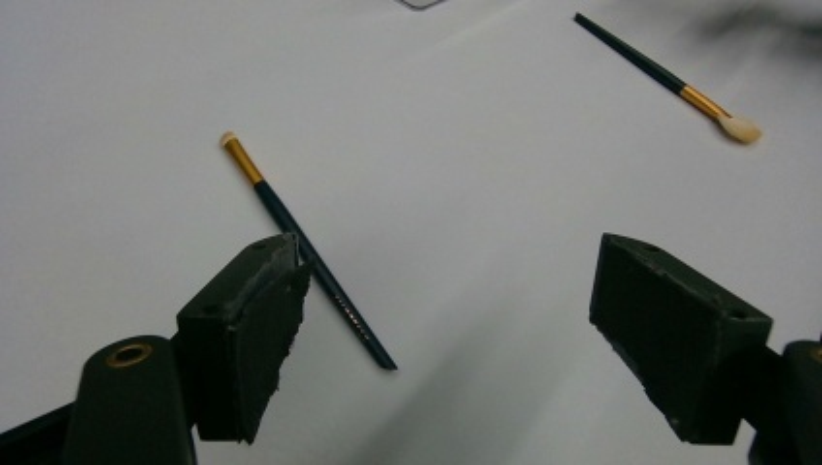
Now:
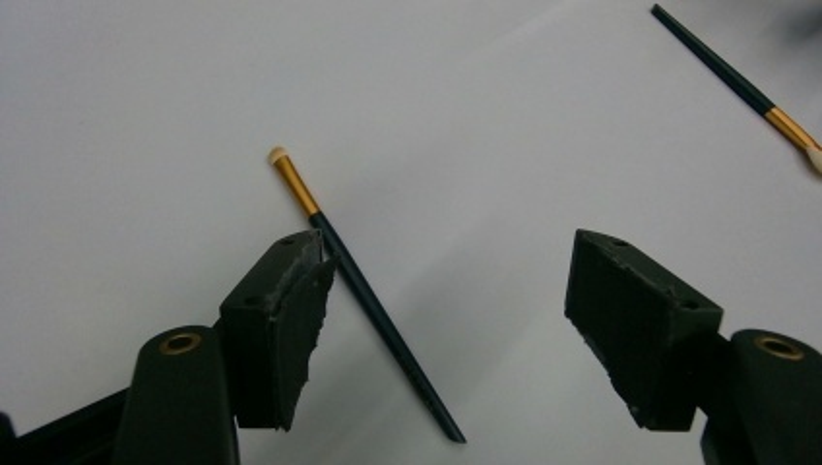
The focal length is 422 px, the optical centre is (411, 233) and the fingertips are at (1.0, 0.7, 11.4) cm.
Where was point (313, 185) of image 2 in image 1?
[259, 162]
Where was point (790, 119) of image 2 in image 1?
[700, 94]
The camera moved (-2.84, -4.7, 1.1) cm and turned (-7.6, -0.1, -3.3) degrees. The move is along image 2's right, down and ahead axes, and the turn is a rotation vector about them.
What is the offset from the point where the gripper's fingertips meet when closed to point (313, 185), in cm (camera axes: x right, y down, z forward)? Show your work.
Same point in image 1: (259, 162)
Lens distortion: small
Without the rotation = (259, 162) rotated by (7.6, 0.1, 3.3) degrees = (261, 94)
Disparity in y = 94 - 185 = -91 px
Pixels from centre = 94 - 233 = -139 px
Depth = (focal length * move down - pixels from centre * move ahead) / disparity = (422 * (-4.7) - (-139) * 1.1) / (-91) = (-1983.4 - (-152.9)) / (-91) = -1830.5 / (-91) = 20.1 cm
Right of the camera = (x - centre x) * depth / focal length = (313 - 411) * 20.1 / 422 = -4.7 cm
Down from the camera = (y - centre y) * depth / focal length = (185 - 233) * 20.1 / 422 = -2.3 cm
Offset = (right, down, depth) - fingertips = (-4.7, -2.3, 20.1) - (1.0, 0.7, 11.4) = (-5.7, -3.0, 8.7) cm
Would the fingertips close on that exact spot? no
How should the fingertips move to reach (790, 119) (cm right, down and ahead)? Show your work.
Same point in image 1: (700, 94)
Lens distortion: small
Without the rotation = (700, 94) rotated by (7.6, 0.1, 3.3) degrees = (726, 47)
Disparity in y = 47 - 119 = -72 px
Pixels from centre = 47 - 233 = -186 px
Depth = (focal length * move down - pixels from centre * move ahead) / disparity = (422 * (-4.7) - (-186) * 1.1) / (-72) = (-1983.4 - (-204.6)) / (-72) = -1778.8 / (-72) = 24.7 cm
Right of the camera ≈ 22.4 cm
Down from the camera ≈ -6.7 cm
Offset = (right, down, depth) - fingertips = (22.4, -6.7, 24.7) - (1.0, 0.7, 11.4) = (21.4, -7.4, 13.3) cm
Would the fingertips close on that exact spot? no
